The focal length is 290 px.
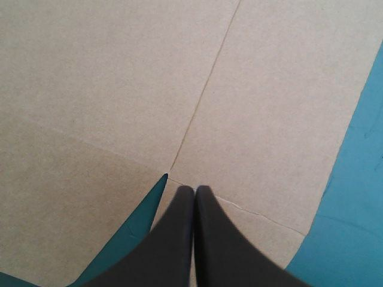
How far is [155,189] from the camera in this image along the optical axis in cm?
19.6

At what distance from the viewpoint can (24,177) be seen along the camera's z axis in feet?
0.64

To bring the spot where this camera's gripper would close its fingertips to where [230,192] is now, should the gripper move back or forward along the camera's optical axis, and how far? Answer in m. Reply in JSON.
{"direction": "forward", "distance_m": 0.076}

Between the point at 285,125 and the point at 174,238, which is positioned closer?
the point at 174,238

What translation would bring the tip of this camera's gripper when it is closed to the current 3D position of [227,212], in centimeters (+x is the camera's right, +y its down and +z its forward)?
(2.3, 2.3, 7.5)

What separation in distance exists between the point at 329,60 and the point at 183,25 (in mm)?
101

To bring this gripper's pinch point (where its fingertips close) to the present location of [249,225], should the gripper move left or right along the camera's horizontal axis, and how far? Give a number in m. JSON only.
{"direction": "right", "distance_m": 0.038}

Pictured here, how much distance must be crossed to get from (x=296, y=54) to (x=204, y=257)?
166 millimetres

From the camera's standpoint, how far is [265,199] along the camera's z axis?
0.652ft

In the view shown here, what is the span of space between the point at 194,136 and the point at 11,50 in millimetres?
133

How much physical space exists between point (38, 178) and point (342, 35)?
223 millimetres

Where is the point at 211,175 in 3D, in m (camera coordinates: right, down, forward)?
(0.014, 0.031, 0.198)

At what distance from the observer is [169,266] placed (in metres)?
0.07

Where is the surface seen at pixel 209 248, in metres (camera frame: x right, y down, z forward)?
(0.005, 0.030, 0.076)

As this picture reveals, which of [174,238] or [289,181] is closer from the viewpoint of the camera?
[174,238]

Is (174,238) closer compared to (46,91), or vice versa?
(174,238)

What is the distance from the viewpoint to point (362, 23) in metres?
0.20

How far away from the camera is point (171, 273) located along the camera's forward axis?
0.207 ft

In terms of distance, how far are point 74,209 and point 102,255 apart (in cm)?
3.5

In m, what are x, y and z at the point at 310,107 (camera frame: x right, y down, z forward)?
(0.081, -0.015, 0.201)

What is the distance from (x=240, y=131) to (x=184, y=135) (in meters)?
0.04

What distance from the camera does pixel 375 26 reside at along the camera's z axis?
0.662 ft

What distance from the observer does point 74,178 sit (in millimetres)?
195

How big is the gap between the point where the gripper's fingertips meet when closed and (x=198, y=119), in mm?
85

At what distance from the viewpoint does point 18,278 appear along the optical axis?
0.631ft
